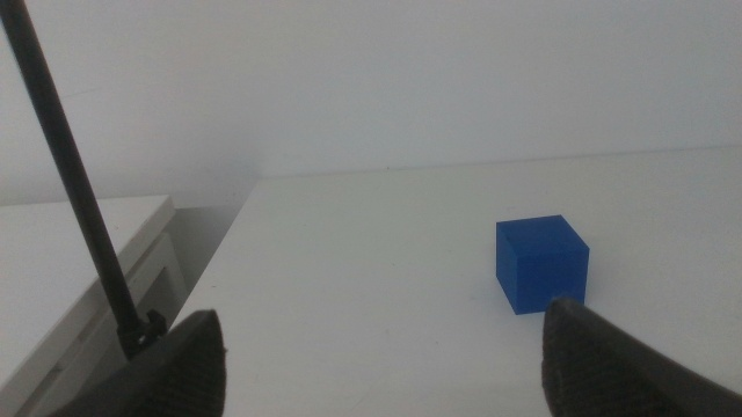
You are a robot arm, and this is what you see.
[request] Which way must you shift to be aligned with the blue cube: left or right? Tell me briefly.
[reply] Going by the photo, right.
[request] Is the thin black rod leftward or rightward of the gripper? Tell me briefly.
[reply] My answer: left.
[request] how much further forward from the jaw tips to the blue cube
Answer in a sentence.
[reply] I'd say 232 millimeters.
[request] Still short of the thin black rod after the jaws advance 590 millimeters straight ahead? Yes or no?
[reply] No
